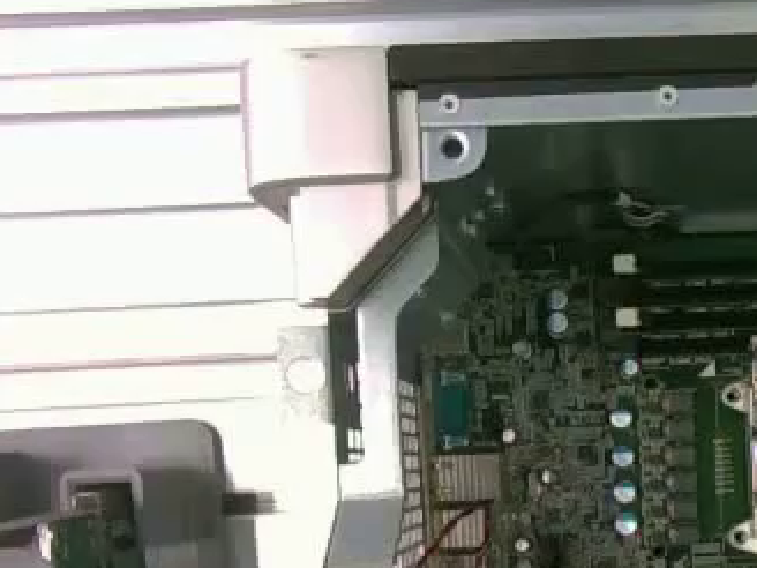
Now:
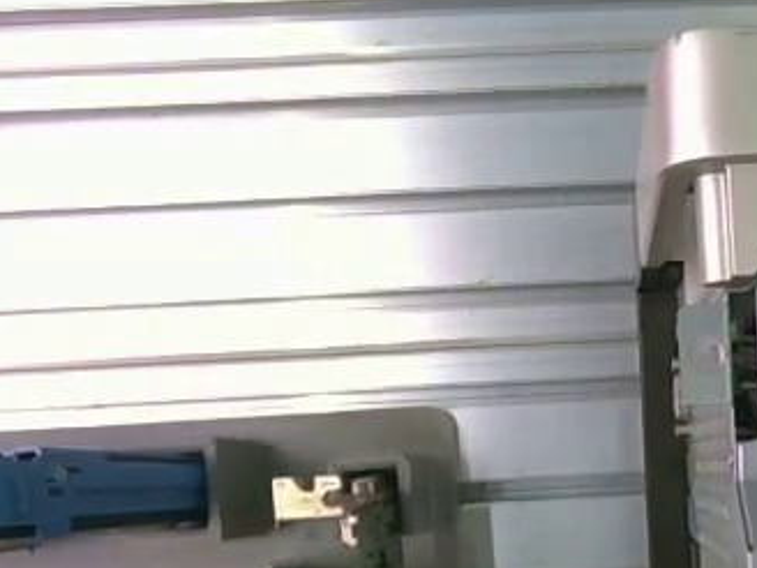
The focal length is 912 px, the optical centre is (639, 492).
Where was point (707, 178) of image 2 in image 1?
[293, 200]
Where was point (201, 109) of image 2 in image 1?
out of view
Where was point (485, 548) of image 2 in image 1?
[249, 559]
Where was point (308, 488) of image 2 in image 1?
out of view
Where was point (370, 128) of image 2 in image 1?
[131, 140]
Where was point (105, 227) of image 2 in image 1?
out of view
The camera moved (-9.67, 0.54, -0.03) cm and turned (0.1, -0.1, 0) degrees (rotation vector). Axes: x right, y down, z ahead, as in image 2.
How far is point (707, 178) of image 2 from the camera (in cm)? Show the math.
In image 1: (293, 200)
Lens distortion: small
With the camera's turn undone = (293, 200) rotated by (-0.1, 0.1, 0) degrees = (295, 202)
Disparity in x = 295 − 707 = -412 px
Pixels from centre = 295 − 639 = -344 px
Depth = (focal length × move right − pixels from centre × move ahead) ÷ disparity = (912 × (-9.67) − (-344) × (-0.03)) ÷ (-412) = (-8819.04 − 10.32) ÷ (-412) = -8829.36 ÷ (-412) = 21.4 cm
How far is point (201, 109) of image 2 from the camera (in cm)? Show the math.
In image 1: out of view, so can't triangulate
Depth ≈ 36.4 cm
